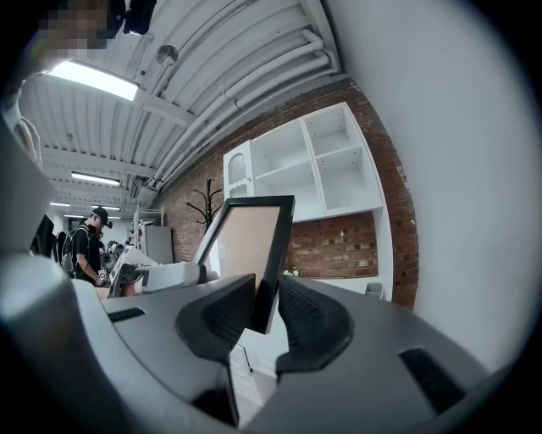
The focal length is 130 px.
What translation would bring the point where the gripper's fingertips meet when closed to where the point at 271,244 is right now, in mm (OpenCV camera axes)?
(9, -20, 29)

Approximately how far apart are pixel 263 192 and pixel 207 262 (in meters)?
0.819

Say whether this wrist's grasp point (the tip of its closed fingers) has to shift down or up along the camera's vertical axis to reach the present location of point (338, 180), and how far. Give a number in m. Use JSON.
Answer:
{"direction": "up", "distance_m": 0.280}

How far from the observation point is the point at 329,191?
0.830 meters

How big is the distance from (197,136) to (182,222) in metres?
1.469

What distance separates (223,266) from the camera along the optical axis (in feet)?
0.419

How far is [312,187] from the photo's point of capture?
35.11 inches

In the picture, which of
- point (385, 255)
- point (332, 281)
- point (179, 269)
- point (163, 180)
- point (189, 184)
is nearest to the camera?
point (179, 269)

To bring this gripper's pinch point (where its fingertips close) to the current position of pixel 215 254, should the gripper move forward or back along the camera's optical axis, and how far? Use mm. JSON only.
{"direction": "forward", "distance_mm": 38}

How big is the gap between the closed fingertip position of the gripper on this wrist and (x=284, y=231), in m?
0.051

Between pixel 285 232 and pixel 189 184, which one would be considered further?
pixel 189 184

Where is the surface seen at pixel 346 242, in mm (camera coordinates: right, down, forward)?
(541, 196, 808)

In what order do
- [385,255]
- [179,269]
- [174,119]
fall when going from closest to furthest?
[179,269] → [385,255] → [174,119]

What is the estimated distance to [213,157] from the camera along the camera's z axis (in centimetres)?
166.0

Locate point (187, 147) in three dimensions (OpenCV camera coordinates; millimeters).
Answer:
(-1240, -1013, 1608)

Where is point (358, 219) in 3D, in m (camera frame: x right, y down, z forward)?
(0.612, 0.035, 0.775)

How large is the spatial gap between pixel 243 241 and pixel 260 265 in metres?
0.035

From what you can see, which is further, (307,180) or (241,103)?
(241,103)

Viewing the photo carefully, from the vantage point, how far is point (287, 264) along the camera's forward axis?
3.348 ft

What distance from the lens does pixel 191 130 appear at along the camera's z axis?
1274 millimetres

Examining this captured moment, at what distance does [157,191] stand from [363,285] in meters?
4.316

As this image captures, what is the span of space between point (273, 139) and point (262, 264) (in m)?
0.971

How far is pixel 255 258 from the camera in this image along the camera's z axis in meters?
0.133

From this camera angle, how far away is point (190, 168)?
2016 mm

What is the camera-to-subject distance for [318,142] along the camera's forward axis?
2.877 ft

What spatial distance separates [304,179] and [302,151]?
23.4 cm
